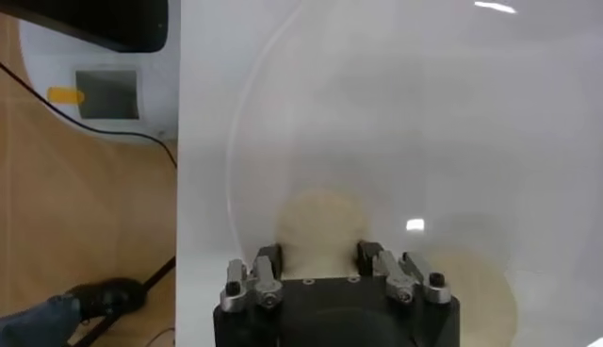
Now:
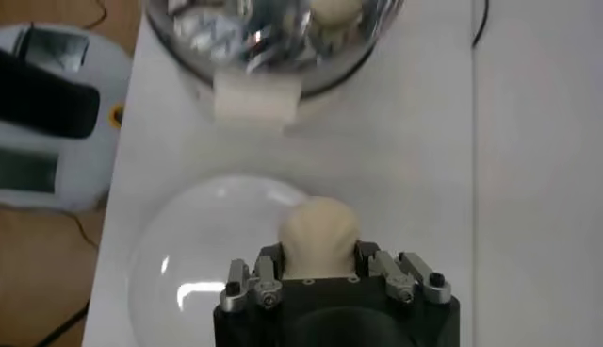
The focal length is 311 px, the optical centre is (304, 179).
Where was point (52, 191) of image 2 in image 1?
[137, 116]
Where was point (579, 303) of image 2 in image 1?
out of view
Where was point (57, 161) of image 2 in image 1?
[135, 82]
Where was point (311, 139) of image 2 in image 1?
out of view
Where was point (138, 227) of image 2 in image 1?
[239, 85]
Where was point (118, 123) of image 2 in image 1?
hidden
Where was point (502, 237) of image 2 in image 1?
out of view
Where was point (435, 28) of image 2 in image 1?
out of view
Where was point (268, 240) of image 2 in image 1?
[488, 92]
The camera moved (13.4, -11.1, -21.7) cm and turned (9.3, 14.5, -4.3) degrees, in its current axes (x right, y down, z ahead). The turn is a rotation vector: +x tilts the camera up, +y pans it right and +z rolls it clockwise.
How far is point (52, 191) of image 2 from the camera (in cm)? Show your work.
In image 1: (137, 116)
Lens distortion: small
Without the rotation = (137, 116) rotated by (-9.3, -14.5, 4.3) degrees = (28, 143)
Disparity in y = 143 - 191 = -48 px
Pixels from centre = 143 - 179 = -36 px
Depth = (focal length · move down - pixels from centre · move ahead) / disparity = (311 · (-11.1) - (-36) · (-21.7)) / (-48) = (-3452.1 - 781.2) / (-48) = -4233.3 / (-48) = 88.2 cm
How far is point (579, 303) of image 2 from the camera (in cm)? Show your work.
In image 1: out of view, so can't triangulate
Estimated depth ≈ 57.2 cm
